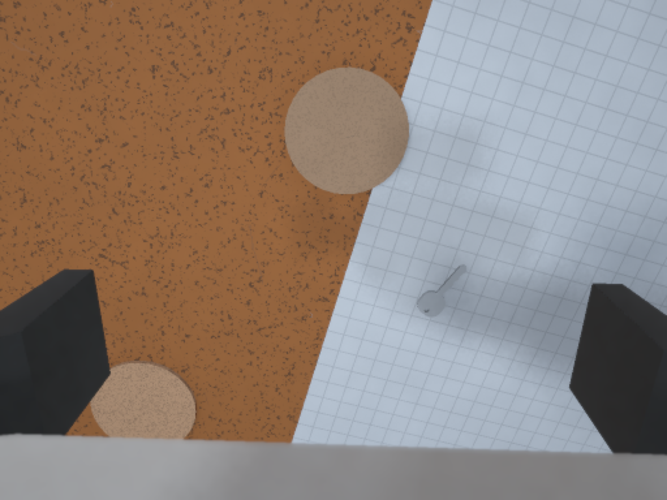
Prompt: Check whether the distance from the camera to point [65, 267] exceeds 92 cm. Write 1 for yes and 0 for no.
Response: 0

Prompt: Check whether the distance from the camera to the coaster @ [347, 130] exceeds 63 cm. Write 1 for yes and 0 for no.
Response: 0

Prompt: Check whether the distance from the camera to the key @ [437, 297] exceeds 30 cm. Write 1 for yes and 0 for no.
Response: 1

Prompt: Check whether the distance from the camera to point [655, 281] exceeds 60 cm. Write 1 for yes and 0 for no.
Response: 0

